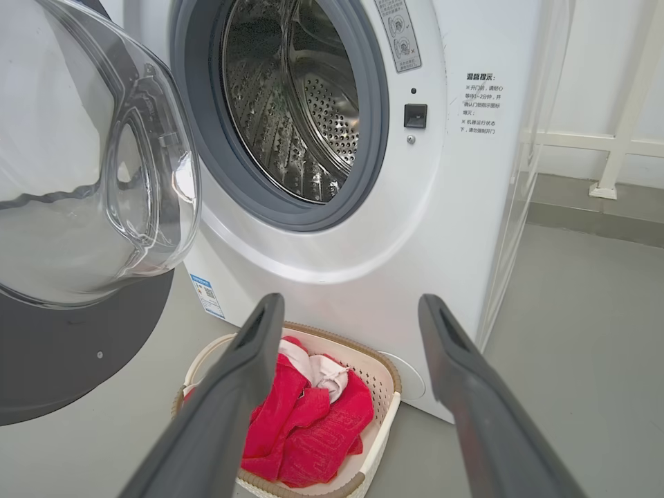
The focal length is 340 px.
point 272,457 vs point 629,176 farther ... point 629,176
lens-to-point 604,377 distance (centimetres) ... 59.0
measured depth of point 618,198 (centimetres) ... 96.3
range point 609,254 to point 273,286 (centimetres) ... 87.9
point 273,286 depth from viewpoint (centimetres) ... 59.5
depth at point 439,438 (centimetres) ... 53.3
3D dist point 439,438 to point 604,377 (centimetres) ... 33.3
